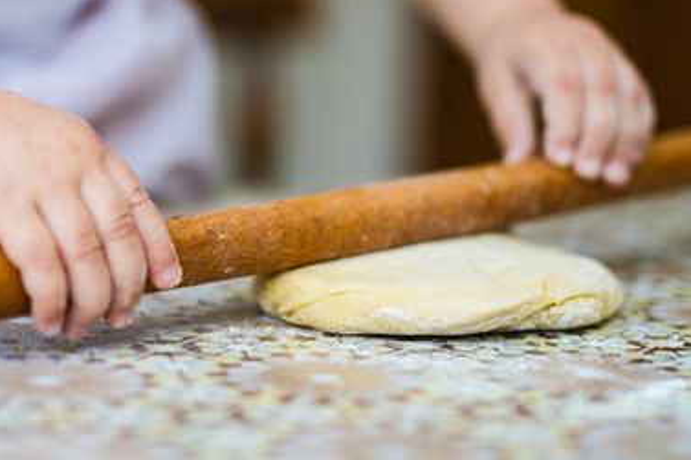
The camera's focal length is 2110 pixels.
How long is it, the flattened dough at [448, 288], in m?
0.125 m
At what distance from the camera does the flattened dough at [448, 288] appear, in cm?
73.3 cm
